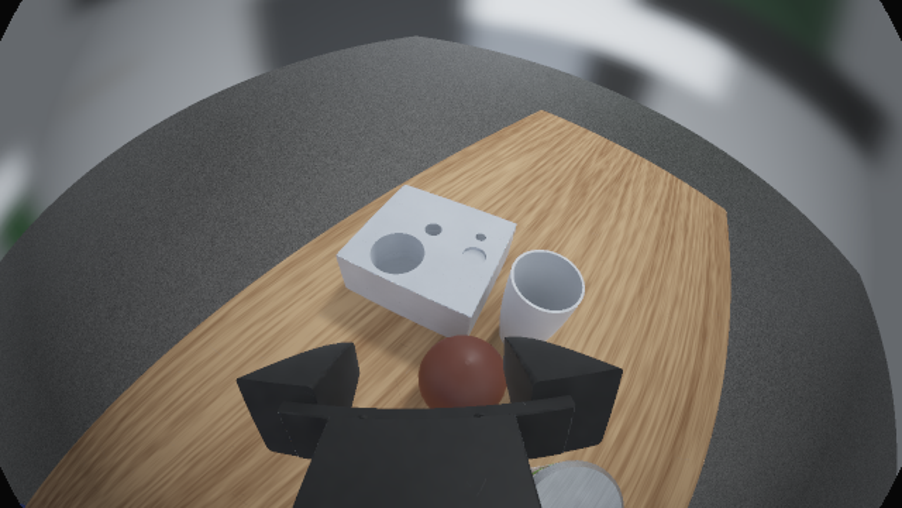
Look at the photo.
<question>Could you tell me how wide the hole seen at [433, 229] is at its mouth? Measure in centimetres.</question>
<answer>about 1.9 centimeters</answer>
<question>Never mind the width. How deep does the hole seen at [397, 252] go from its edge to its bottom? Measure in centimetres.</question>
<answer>about 4.0 centimeters</answer>
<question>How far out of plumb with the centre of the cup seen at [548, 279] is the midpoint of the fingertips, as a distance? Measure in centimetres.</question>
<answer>about 13.1 centimeters</answer>
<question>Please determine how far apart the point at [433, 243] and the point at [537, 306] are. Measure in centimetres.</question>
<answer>about 13.2 centimeters</answer>
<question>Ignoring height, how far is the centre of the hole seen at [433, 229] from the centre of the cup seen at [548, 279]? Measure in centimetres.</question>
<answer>about 13.2 centimeters</answer>
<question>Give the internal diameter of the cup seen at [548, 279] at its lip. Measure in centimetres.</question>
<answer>about 6.0 centimeters</answer>
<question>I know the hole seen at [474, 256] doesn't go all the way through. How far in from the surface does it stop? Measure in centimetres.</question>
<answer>about 0.4 centimeters</answer>
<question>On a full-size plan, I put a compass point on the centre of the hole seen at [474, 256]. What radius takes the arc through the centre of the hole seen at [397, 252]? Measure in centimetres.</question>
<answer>about 7.6 centimeters</answer>
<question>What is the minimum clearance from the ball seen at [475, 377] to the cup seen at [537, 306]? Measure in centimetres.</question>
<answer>about 2.4 centimeters</answer>
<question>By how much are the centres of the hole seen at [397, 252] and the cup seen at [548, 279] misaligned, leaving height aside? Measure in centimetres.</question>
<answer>about 14.1 centimeters</answer>
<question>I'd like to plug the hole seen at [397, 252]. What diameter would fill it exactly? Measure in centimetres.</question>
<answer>about 5.4 centimeters</answer>
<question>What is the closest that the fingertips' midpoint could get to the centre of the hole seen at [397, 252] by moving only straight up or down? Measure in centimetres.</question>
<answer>about 15.3 centimeters</answer>
